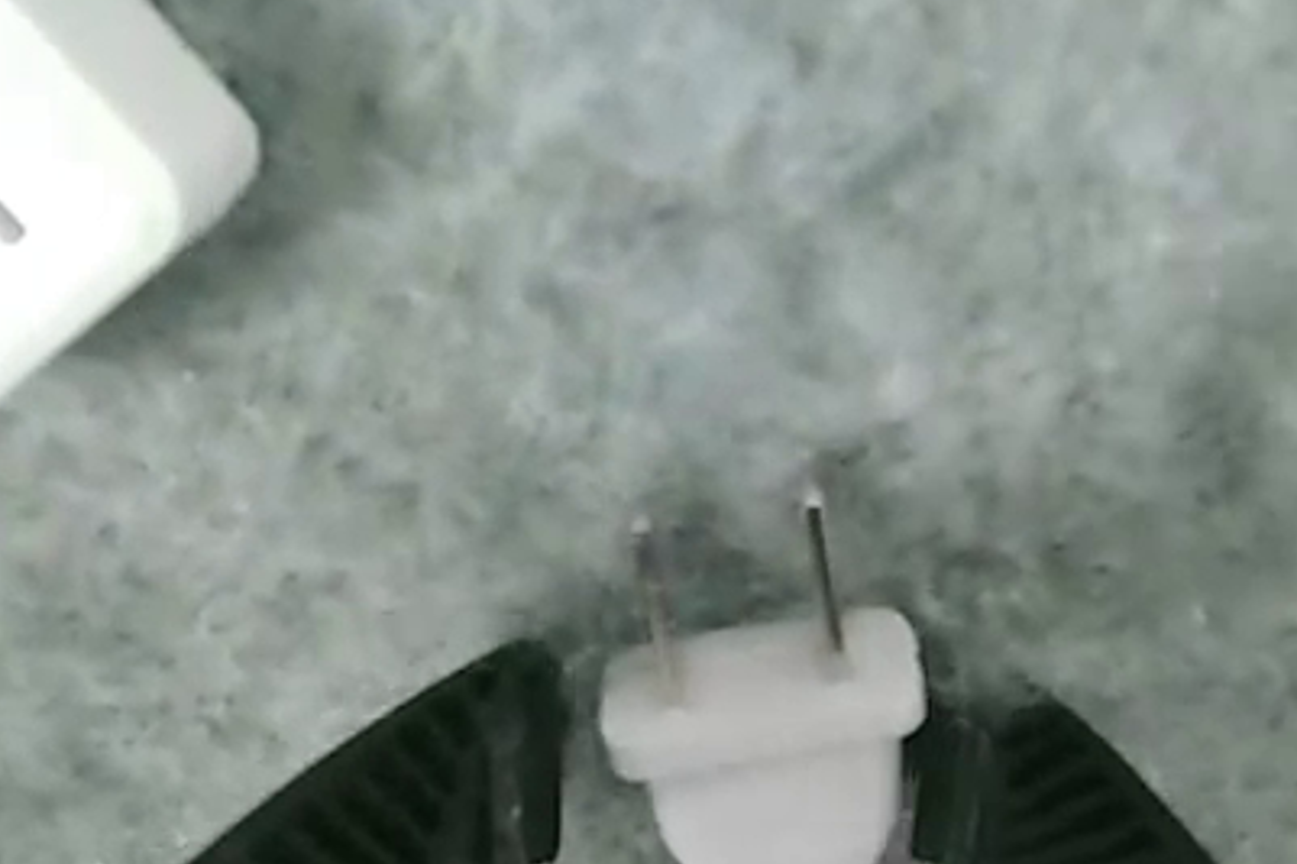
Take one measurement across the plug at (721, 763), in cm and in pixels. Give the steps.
Physical size ≈ 2.4 cm
Edge pixels: (607, 746), (898, 790)
Size in pixels = √((898 - 607)² + (790 - 746)²) = 294 px
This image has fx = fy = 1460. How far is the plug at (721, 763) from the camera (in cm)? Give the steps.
Depth = focal length × physical size / size in pixels = 1460 × 2.4 / 294 = 11.9 cm
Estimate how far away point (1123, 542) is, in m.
0.116
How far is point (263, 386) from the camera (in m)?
0.112
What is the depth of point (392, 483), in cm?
11.5
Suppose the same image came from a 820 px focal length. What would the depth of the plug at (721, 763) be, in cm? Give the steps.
Depth = focal length × physical size / size in pixels = 820 × 2.4 / 294 = 6.7 cm
